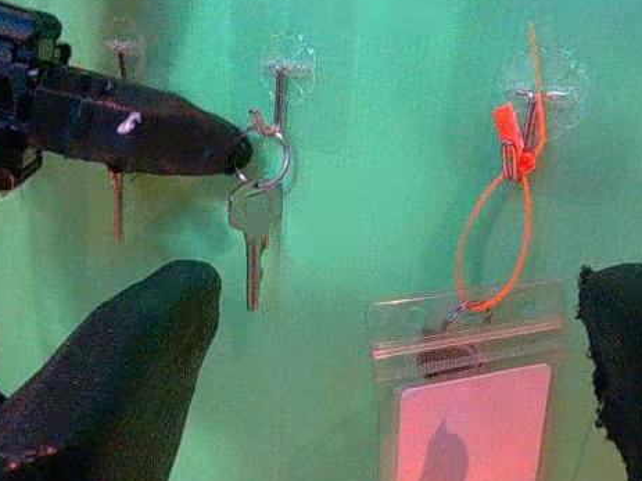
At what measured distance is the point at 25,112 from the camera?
0.18 meters

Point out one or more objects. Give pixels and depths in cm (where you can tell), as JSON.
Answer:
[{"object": "badge holder", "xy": [469, 427], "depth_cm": 17.3}, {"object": "keys", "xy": [253, 222], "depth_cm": 23.2}, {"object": "orange cord", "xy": [497, 219]}]

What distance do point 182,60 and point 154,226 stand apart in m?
0.08

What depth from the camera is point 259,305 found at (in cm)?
24.3

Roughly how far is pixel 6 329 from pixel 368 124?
32.7cm

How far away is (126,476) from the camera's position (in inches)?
2.74

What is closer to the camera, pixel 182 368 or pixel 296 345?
pixel 182 368

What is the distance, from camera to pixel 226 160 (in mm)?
211

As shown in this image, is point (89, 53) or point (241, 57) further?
point (89, 53)

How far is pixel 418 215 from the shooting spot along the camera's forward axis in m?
0.19

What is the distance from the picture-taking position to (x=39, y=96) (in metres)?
0.18

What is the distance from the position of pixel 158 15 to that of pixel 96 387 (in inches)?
7.92

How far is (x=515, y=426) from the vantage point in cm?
17.6

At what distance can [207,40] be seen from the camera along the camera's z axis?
0.722ft

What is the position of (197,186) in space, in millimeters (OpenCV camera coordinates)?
(-53, -24, 248)

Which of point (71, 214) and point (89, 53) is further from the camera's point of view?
point (71, 214)

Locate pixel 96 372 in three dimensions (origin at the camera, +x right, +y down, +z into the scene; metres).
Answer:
(-0.027, 0.016, 0.070)

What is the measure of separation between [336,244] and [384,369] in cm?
5.8
